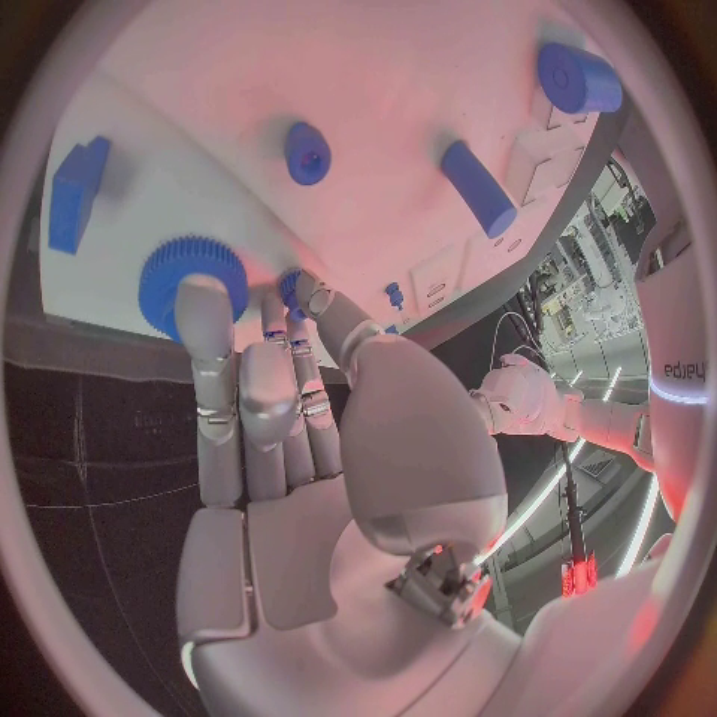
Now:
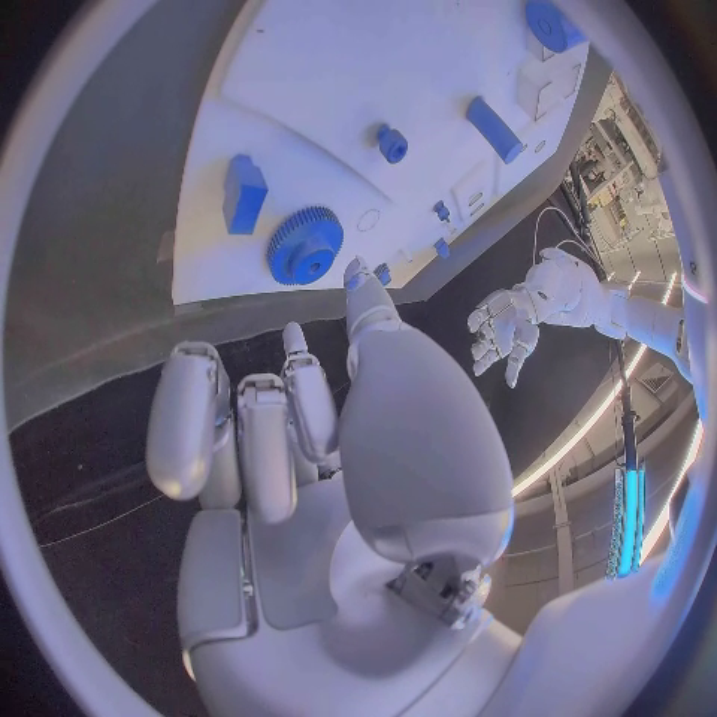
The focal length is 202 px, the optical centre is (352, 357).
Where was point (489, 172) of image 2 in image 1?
[456, 261]
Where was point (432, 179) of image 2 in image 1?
[384, 249]
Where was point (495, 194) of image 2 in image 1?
[457, 290]
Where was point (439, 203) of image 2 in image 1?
[393, 285]
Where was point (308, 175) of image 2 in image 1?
[189, 186]
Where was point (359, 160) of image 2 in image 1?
[261, 177]
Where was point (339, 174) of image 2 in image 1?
[238, 196]
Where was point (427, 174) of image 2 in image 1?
[377, 237]
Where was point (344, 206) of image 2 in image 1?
[249, 250]
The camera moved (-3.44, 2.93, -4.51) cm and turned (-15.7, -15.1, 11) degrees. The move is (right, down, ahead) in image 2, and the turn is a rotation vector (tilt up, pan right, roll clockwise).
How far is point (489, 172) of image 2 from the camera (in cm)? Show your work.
In image 1: (456, 261)
Lens distortion: too large to triangulate
Depth ~ 16.9 cm
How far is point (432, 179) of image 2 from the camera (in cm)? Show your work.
In image 1: (384, 249)
Lens distortion: too large to triangulate
Depth ~ 15.0 cm
